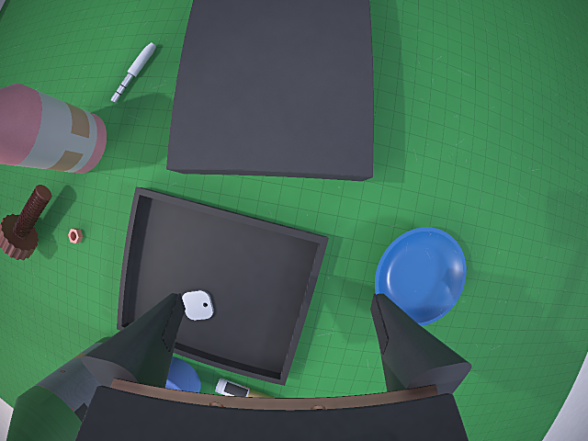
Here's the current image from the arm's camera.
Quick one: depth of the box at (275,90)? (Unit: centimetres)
18.1 cm
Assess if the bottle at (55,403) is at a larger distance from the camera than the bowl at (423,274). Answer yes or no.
No
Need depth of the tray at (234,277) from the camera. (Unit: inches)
8.7 in
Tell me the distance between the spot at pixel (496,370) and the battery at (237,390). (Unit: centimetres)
25.9 cm
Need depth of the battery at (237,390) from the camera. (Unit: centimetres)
21.8 cm
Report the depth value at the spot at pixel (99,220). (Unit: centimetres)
22.4 cm
